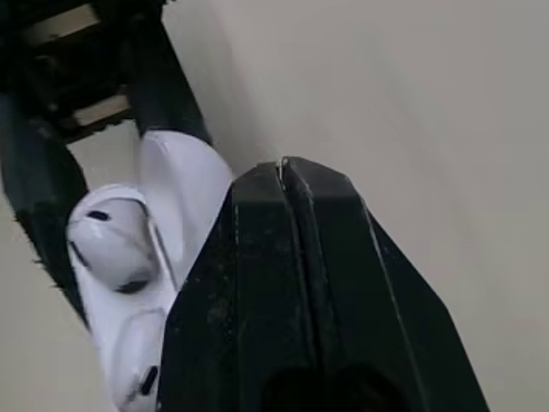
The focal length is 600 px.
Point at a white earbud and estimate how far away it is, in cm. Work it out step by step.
Location: (110, 234)
Endpoints: (102, 201), (122, 292)
Apparent size = √((122 − 102)² + (292 − 201)²) = 93 px
Physical size ≈ 1.7 cm
Distance = focal length × physical size ÷ apparent size = 600 × 1.7 ÷ 93 = 11.0 cm
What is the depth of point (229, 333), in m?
0.063
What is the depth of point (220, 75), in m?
0.306
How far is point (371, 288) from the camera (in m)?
0.066
